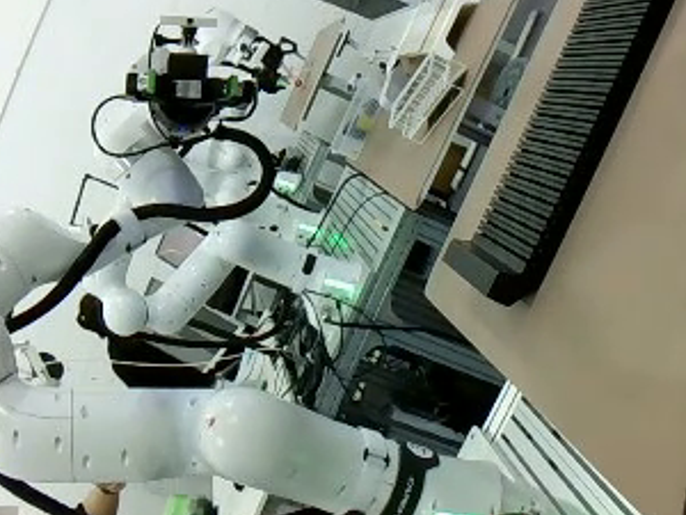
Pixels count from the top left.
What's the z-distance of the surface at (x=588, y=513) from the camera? 83.8 cm
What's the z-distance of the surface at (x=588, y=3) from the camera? 92.7 cm
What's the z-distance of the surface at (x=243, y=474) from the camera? 87.7 cm
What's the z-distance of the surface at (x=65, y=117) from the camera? 494.0 cm
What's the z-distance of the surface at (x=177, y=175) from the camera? 111.5 cm
